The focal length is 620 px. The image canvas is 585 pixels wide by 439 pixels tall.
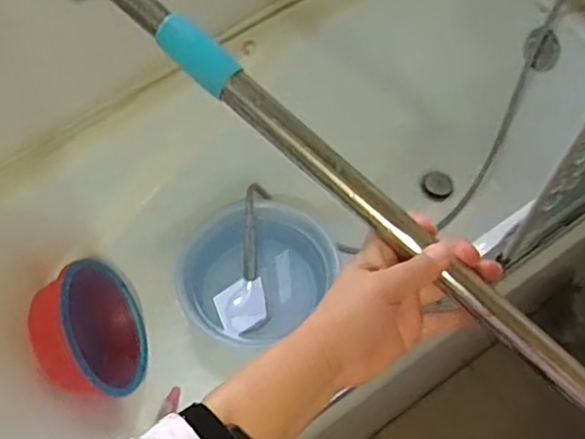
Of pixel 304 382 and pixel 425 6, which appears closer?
pixel 304 382

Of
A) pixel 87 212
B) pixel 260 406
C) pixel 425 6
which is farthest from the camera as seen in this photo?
pixel 425 6

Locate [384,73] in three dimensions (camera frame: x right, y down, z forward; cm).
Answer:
(23.8, -36.3, 173.3)

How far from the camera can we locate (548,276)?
151.1 cm

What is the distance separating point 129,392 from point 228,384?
3.364 feet

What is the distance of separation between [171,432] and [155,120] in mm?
1060

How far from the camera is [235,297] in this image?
1433mm

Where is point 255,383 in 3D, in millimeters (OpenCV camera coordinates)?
(-24, 106, 387)

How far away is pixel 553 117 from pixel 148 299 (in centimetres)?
106.5

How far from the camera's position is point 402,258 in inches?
17.43

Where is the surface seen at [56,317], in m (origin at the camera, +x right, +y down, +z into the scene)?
(-0.458, 0.195, 1.181)

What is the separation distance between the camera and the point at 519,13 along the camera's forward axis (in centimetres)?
148.9

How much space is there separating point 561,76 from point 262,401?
1.349 metres

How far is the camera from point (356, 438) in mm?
1474

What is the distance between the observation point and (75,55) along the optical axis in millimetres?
1176

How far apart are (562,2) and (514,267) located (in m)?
0.662

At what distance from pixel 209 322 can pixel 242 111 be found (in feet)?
3.271

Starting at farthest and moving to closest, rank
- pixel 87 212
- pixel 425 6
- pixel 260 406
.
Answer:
1. pixel 425 6
2. pixel 87 212
3. pixel 260 406

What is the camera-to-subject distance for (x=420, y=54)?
166.9 centimetres

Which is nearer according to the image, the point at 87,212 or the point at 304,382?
the point at 304,382

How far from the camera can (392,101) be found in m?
1.759

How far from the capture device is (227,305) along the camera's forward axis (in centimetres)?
142.8

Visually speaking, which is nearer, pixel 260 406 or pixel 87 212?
pixel 260 406
